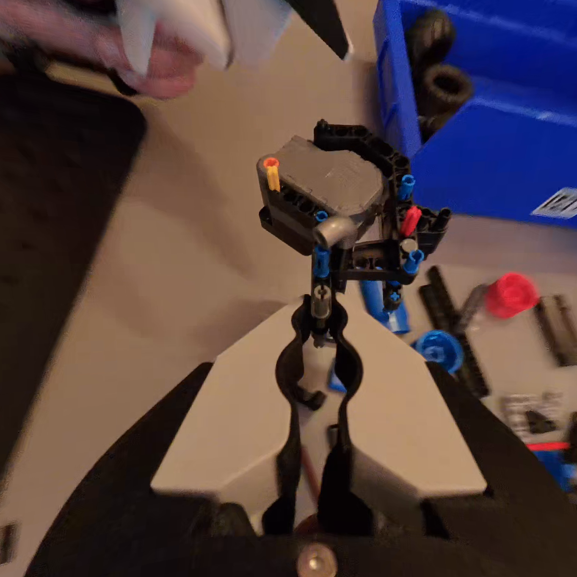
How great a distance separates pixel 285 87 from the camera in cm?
33.6

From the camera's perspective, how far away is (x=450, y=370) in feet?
0.677

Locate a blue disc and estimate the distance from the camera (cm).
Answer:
(439, 351), 21.9 cm

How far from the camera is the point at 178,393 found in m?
0.084

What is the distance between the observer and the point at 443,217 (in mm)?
134

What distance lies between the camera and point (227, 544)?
0.157ft

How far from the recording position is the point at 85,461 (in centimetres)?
18.3

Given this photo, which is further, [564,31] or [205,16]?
[564,31]

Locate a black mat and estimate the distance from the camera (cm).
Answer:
(2, 252), 21.1 cm

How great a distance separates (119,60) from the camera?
8.21 inches

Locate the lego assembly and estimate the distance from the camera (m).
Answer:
(336,204), 0.139 m

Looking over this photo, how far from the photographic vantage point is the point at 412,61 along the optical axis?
323mm

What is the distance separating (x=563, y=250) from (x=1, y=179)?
1.383 ft

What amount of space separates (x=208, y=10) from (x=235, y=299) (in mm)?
148

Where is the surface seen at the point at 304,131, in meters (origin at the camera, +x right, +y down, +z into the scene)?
(0.016, -0.132, 0.315)

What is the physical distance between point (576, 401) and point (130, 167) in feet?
1.209

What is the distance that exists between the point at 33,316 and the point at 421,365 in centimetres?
20.8

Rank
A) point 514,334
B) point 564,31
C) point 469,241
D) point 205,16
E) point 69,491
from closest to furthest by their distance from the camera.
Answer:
point 205,16
point 69,491
point 514,334
point 469,241
point 564,31

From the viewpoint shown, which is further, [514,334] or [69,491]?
[514,334]

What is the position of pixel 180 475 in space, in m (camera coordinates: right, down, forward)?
(-0.021, 0.036, 0.063)
